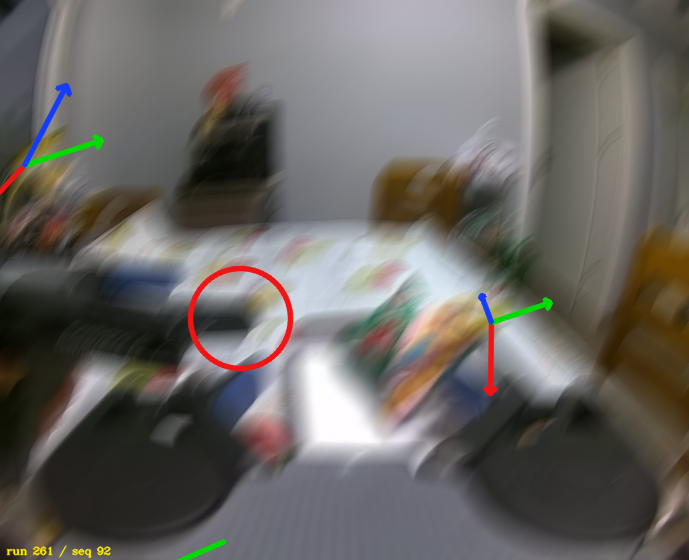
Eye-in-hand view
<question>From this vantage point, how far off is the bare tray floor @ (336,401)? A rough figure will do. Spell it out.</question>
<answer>Twenty-eight centimetres</answer>
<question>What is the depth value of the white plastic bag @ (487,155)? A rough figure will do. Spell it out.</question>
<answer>One hundred twenty-six centimetres</answer>
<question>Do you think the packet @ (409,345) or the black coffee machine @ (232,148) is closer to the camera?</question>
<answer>The packet</answer>
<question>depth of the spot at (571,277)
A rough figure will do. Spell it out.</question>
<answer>Two hundred nineteen centimetres</answer>
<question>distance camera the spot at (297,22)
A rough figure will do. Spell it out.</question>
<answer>One hundred nineteen centimetres</answer>
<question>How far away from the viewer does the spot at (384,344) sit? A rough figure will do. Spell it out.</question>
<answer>Twenty-seven centimetres</answer>
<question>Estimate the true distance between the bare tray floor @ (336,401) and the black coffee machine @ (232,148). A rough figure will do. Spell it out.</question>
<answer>One hundred forty-two centimetres</answer>
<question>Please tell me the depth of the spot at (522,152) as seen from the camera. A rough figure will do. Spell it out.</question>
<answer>One hundred forty-four centimetres</answer>
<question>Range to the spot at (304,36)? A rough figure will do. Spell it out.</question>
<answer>One hundred twenty-three centimetres</answer>
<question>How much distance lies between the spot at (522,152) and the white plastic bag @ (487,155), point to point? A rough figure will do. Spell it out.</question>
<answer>Thirty-nine centimetres</answer>
